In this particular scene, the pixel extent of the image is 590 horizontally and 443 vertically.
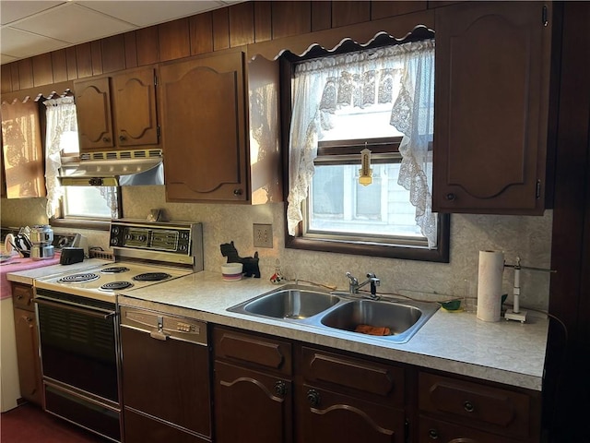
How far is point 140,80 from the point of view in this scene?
2514mm

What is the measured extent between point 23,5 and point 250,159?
1.35 metres

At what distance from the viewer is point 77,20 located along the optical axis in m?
2.37

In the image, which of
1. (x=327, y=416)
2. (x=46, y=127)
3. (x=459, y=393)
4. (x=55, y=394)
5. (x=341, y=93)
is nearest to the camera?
(x=459, y=393)

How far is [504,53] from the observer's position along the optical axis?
152 cm

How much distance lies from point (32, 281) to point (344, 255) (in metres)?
1.93

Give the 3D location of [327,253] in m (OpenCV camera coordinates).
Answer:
(0.18, 0.17, 2.34)

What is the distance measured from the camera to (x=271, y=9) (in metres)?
2.05

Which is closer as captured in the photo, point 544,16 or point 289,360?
point 544,16

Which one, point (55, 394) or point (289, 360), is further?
point (55, 394)

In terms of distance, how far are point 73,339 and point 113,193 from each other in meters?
1.16

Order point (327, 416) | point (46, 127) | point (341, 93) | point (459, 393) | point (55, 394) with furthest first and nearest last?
1. point (46, 127)
2. point (55, 394)
3. point (341, 93)
4. point (327, 416)
5. point (459, 393)

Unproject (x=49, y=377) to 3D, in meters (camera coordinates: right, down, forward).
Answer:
(-1.53, 0.96, 2.68)

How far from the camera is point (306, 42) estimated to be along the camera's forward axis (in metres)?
1.96

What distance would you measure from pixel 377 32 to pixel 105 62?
70.0 inches

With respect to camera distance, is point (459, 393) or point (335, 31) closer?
point (459, 393)

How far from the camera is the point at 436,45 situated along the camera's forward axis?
1.64m

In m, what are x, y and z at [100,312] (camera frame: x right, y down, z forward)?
(-1.05, 0.49, 2.32)

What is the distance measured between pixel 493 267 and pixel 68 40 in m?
2.75

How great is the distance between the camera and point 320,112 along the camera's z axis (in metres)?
2.26

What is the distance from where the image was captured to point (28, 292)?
2.73m

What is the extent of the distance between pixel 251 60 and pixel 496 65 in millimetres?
1144

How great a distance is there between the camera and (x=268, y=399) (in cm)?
184
